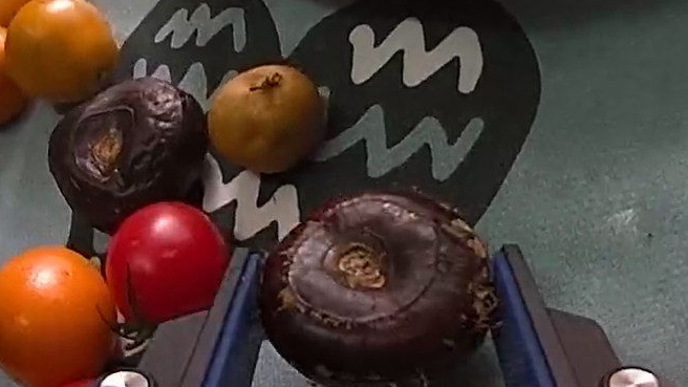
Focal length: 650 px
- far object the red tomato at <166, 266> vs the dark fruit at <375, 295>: The red tomato.
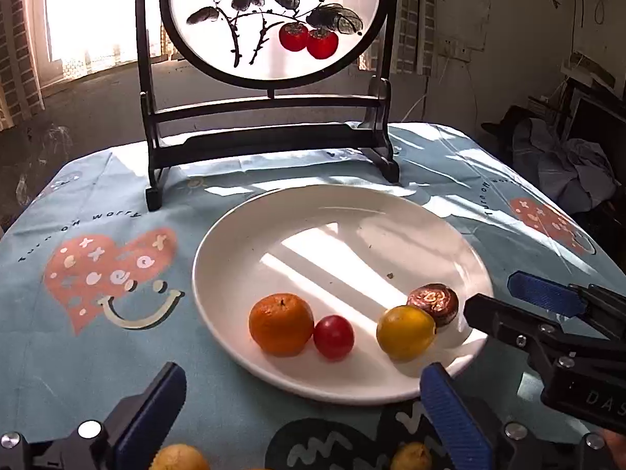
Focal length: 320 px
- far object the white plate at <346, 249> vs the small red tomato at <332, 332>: The white plate.
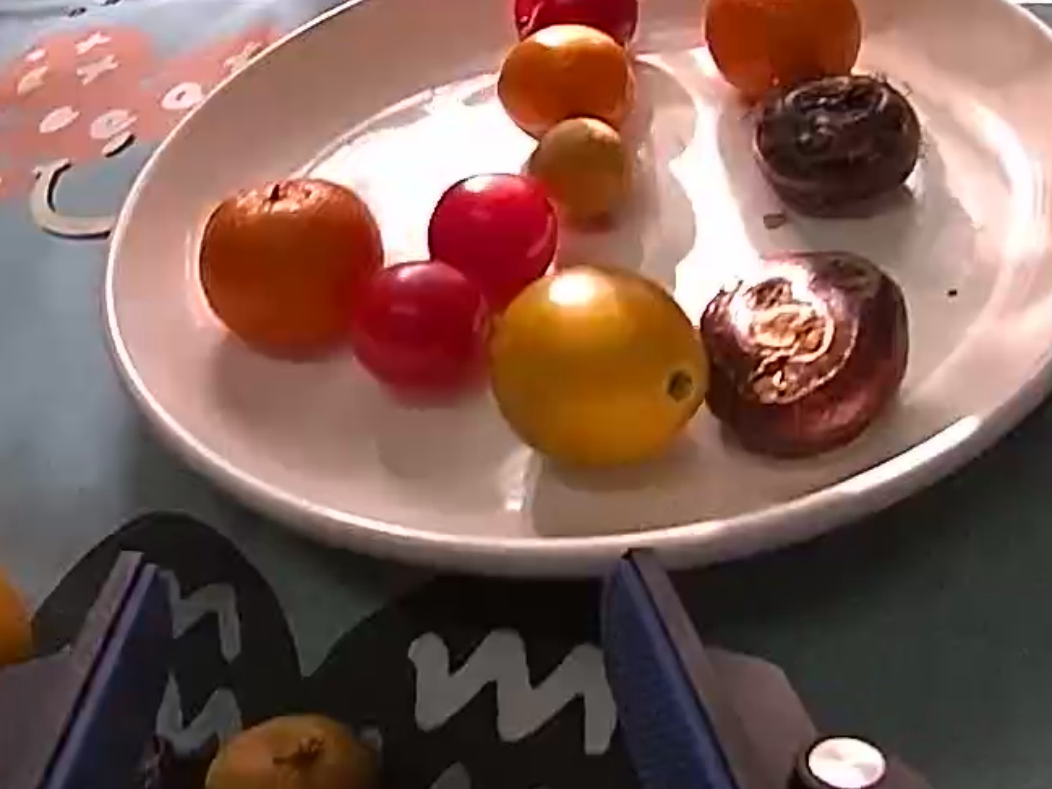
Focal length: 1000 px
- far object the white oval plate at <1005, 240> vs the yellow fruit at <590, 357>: The white oval plate.
